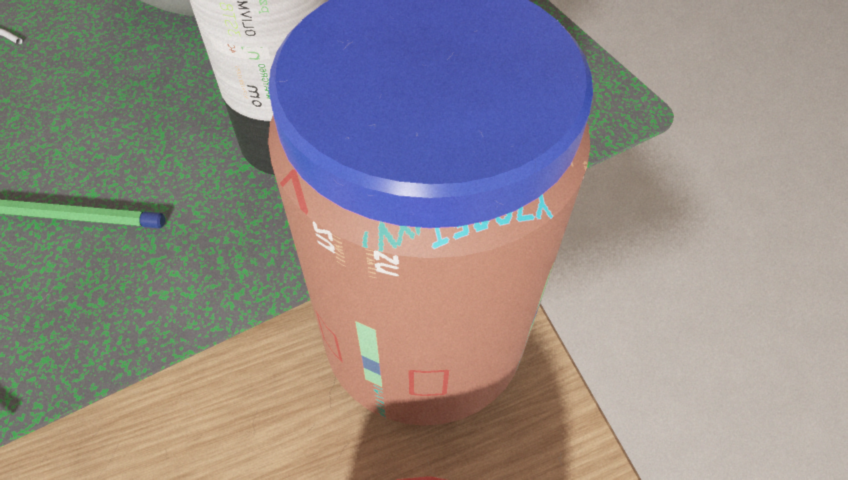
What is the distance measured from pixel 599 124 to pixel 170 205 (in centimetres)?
23.3

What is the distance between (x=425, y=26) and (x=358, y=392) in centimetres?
13.9

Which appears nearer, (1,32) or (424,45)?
(424,45)

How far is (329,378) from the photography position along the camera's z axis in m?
0.262

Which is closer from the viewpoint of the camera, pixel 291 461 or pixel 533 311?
pixel 533 311

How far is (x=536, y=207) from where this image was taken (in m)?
0.147

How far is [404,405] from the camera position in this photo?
22.5 centimetres

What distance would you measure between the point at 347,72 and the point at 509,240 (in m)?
0.056

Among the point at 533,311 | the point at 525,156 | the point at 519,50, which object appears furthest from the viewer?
the point at 533,311

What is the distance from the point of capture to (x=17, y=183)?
317 millimetres

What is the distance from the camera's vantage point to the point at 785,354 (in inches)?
47.53

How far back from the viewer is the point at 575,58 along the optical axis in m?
0.153

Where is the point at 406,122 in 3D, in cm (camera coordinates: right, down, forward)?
(-0.4, -2.7, 14.0)

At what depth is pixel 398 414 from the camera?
0.235m

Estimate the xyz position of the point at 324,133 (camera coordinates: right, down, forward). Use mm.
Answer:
(-22, -24, 138)

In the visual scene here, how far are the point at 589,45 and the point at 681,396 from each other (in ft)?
3.131

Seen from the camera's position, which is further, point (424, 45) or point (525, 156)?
point (424, 45)

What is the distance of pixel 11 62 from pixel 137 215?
162 mm

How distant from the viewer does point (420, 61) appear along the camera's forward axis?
152 millimetres

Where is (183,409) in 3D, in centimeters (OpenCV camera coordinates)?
(-9.9, 7.0, 25.4)

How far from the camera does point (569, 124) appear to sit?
14.0 centimetres

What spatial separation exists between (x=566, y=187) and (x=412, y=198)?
1.73 inches

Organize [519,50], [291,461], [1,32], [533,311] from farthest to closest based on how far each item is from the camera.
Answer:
[1,32], [291,461], [533,311], [519,50]
